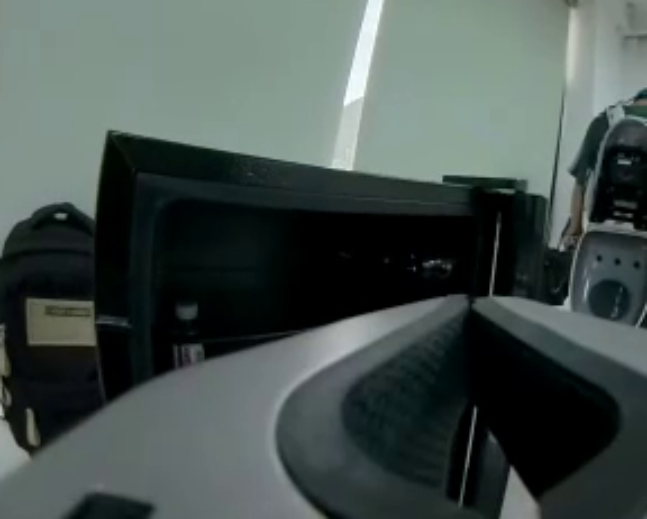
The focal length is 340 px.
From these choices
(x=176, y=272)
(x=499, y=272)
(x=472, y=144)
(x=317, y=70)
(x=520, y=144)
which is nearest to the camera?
(x=499, y=272)

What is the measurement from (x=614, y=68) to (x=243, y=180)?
320.5 cm

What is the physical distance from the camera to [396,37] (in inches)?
39.88

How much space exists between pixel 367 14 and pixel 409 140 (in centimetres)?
48.5

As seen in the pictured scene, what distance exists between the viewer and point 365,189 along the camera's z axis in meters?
0.28

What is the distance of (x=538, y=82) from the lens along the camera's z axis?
1.52 m

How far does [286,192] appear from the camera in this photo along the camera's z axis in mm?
254

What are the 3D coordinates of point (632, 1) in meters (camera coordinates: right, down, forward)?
(2.510, -2.102, 1.453)

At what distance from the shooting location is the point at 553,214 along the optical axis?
2.04 meters

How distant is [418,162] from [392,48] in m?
0.45

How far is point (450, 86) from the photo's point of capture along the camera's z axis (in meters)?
1.20

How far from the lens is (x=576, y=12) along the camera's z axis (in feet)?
5.01

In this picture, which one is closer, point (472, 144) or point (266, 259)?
point (266, 259)

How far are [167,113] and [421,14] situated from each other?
3.081ft

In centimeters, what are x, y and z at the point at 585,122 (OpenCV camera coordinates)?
(176.6, -86.5, 172.1)

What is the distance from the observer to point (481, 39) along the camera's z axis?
47.39 inches

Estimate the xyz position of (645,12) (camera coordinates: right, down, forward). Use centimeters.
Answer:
(277.2, -209.3, 150.5)

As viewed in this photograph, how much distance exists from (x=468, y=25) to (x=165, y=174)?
58.58 inches

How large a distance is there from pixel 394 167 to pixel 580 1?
218.1 centimetres

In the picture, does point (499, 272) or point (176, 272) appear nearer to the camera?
point (499, 272)

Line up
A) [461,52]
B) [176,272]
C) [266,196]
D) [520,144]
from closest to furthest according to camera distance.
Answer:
[266,196]
[176,272]
[461,52]
[520,144]

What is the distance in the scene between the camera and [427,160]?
126.2cm
